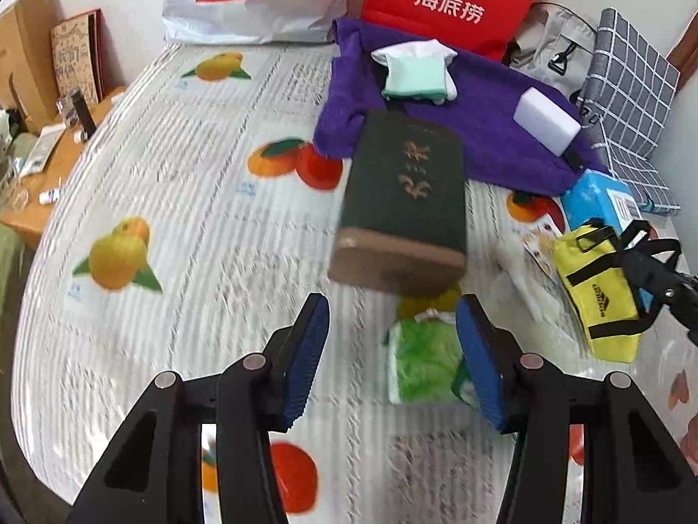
1. Seen in the photo, is the yellow pouch positioned left or right of the dark book?
Right
2. From the dark book, which vertical direction in the image leads to the green packet? Say up or down.
Down
3. Is the width of the dark book shorter than 0.04 m? (yes/no)
No
4. The yellow pouch stays where it is. Does the green packet need to be moved left or right to reach it?
Right
5. For reaching the yellow pouch, does the dark book go up or down in the picture?
Down
